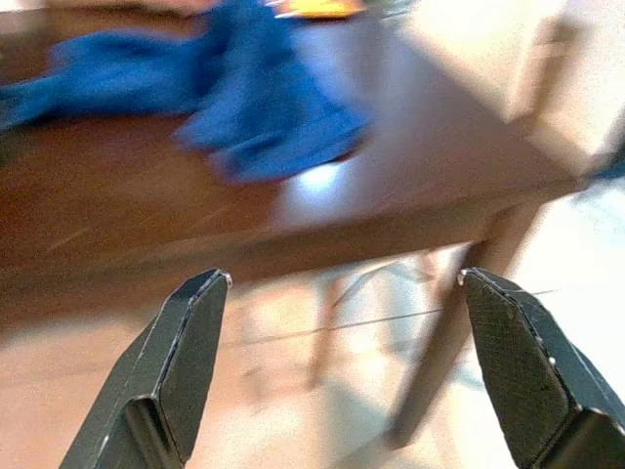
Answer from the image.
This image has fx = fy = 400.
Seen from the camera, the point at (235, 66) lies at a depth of 13 in.
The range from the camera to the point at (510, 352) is 3 in.
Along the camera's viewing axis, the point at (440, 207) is 12 in out.
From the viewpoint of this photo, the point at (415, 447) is 32 in away.
